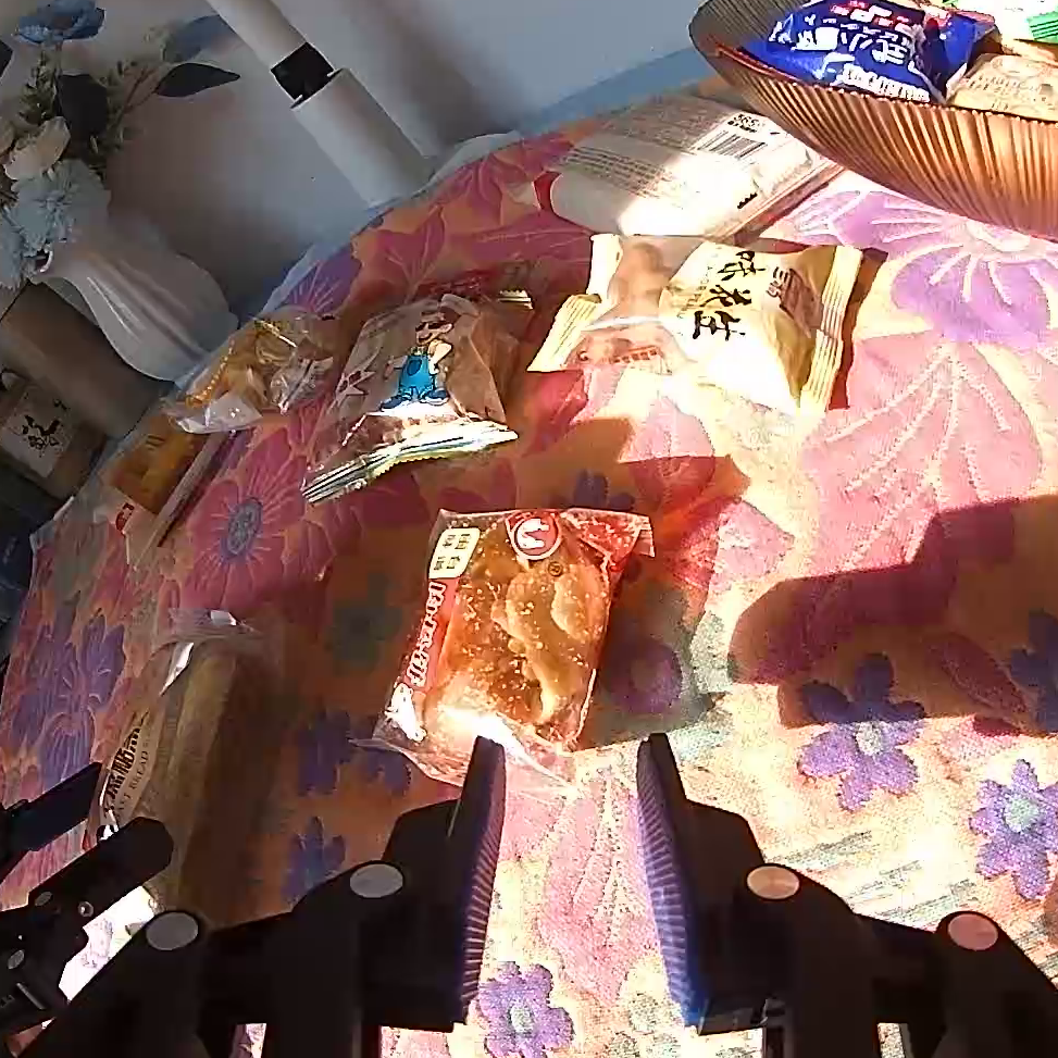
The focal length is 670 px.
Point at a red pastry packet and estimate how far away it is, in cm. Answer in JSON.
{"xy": [517, 635], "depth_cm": 16.2}
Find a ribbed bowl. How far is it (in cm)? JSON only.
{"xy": [995, 167], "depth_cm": 11.0}
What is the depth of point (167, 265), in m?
0.403
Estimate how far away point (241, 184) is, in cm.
41.6
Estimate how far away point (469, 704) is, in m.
0.157
